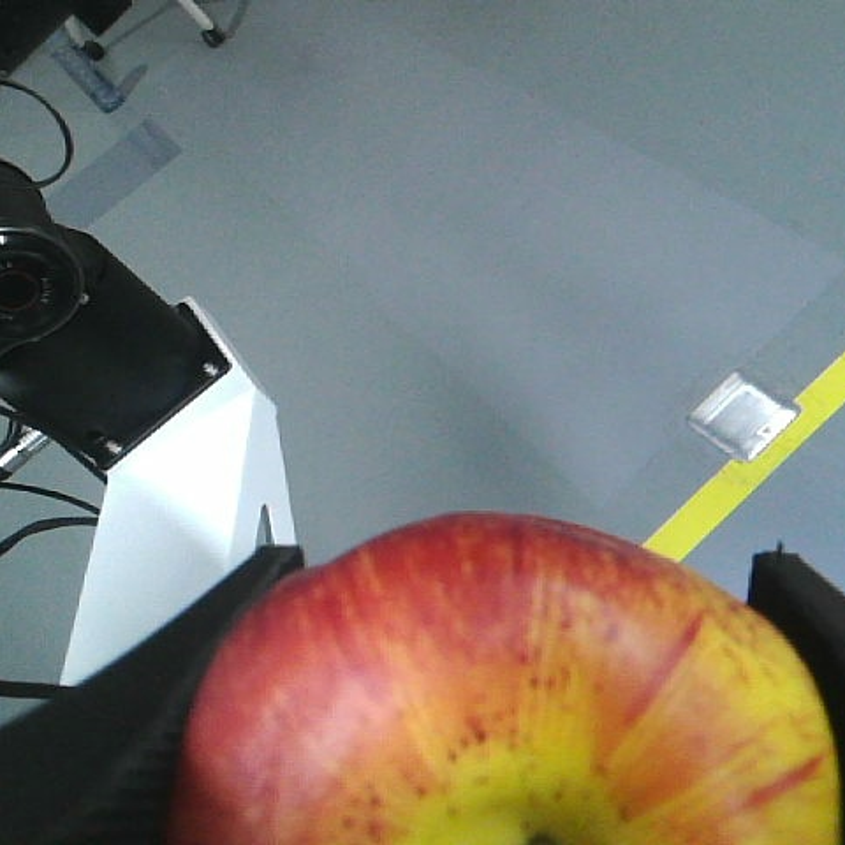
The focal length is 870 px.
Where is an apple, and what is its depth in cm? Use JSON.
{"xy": [488, 678], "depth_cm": 8.5}
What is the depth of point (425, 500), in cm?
132.7
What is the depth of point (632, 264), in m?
1.466
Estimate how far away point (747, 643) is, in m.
0.093
